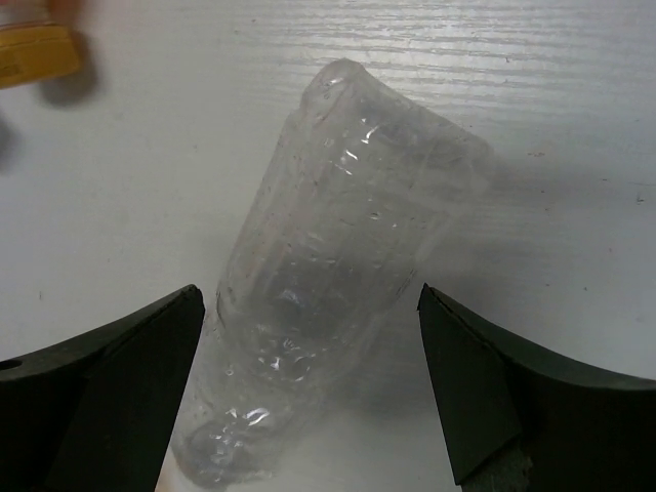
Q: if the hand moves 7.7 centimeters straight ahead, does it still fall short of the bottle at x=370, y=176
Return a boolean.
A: False
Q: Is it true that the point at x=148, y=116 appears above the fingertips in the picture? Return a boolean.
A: True.
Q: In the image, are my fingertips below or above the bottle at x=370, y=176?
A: Below.
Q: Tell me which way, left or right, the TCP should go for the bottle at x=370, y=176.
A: Right.
